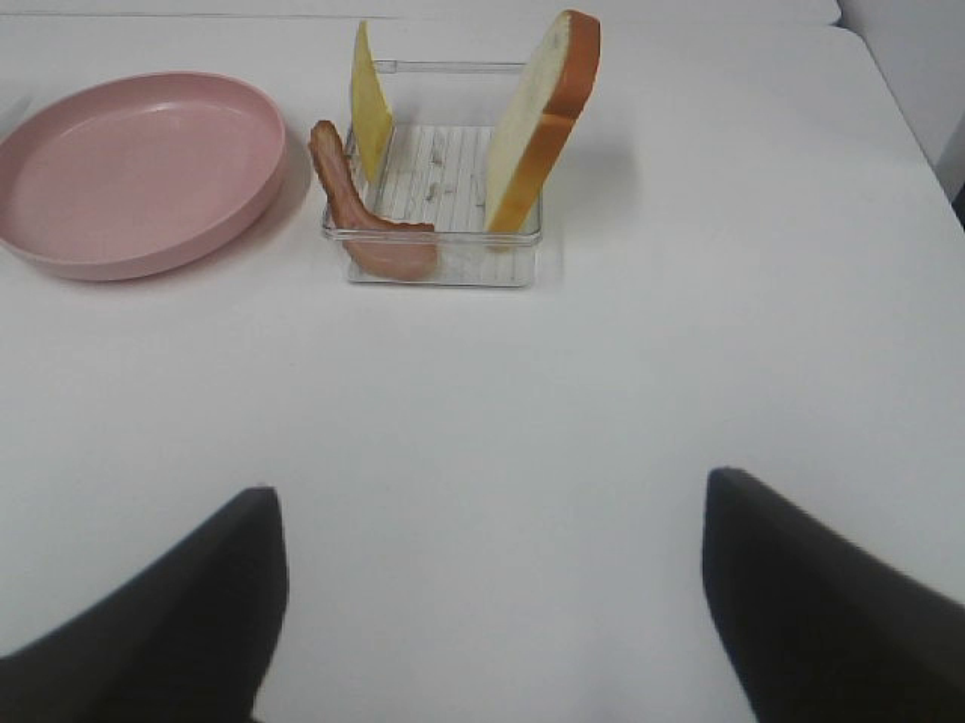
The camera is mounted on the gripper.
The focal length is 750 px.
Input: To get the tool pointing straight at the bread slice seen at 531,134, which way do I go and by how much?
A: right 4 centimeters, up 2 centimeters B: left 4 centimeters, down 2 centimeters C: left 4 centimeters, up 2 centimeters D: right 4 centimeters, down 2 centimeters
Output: A
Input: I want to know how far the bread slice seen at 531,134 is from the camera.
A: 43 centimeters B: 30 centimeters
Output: A
